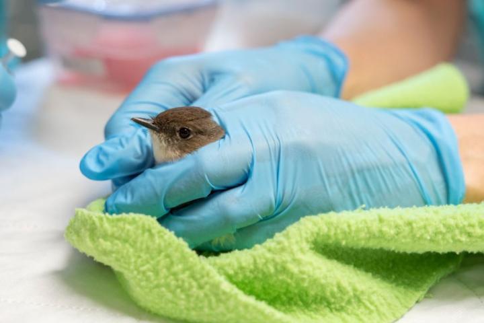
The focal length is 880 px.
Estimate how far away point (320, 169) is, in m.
0.45
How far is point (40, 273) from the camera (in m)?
0.45
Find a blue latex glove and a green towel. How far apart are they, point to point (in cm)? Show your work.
Blue latex glove: at (296, 167), depth ≈ 44.9 cm
Green towel: at (287, 262), depth ≈ 41.6 cm
Gap in the image plane ≈ 4.6 cm
Depth gap = 44.9 − 41.6 = 3.3 cm
Straight-line distance = √(gap in the image plane² + depth gap²) = √(4.6² + 3.3²) = 5.7 cm
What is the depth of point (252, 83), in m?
0.53
